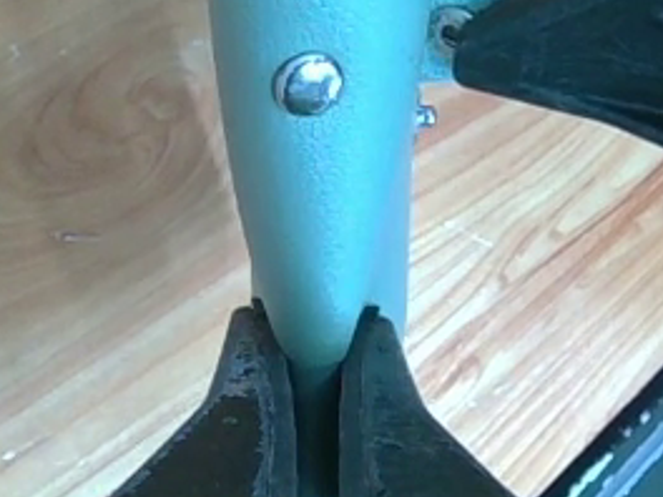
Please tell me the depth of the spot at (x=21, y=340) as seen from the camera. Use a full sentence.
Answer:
Looking through the camera, the spot at (x=21, y=340) is about 0.205 meters away.
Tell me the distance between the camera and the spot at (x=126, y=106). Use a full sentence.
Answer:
The scene depth at the spot at (x=126, y=106) is 0.210 meters.
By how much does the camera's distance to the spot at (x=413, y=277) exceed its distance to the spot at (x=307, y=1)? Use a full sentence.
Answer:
The range offset of the spot at (x=413, y=277) beyond the spot at (x=307, y=1) is 0.176 meters.
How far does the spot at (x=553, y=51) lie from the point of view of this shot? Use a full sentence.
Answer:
The distance between the lens and the spot at (x=553, y=51) is 0.182 meters.
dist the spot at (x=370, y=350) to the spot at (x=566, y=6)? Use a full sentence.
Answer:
The distance separating the spot at (x=370, y=350) and the spot at (x=566, y=6) is roughly 0.078 meters.
